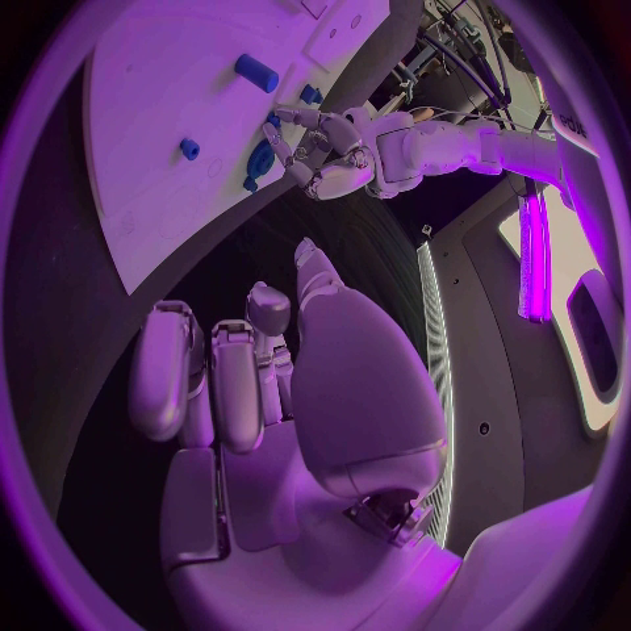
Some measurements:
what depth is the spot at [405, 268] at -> The spot at [405, 268] sits about 2130 millimetres away.
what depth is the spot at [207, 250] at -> The spot at [207, 250] sits about 320 millimetres away.
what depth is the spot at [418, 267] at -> The spot at [418, 267] sits about 2622 millimetres away.
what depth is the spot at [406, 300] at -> The spot at [406, 300] sits about 1860 millimetres away.
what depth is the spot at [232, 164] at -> The spot at [232, 164] sits about 209 millimetres away.
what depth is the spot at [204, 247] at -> The spot at [204, 247] sits about 306 millimetres away.
